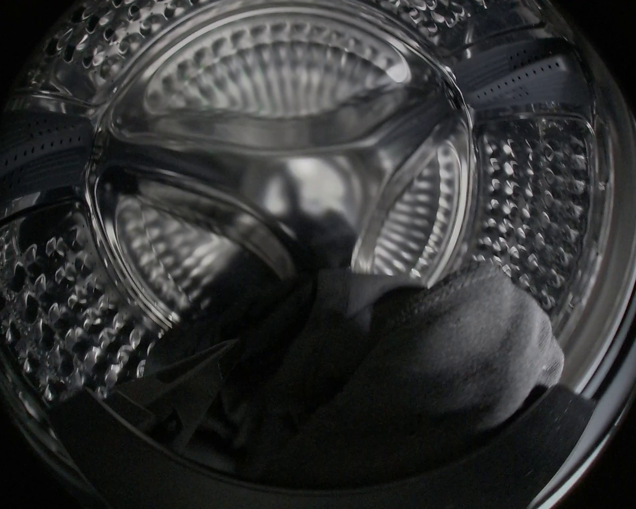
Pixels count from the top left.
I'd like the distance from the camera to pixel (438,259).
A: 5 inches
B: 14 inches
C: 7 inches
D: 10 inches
D
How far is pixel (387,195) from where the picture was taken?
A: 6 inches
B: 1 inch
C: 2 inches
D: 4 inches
A
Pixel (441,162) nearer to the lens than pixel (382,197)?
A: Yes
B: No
B
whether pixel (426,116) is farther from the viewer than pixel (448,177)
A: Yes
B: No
B
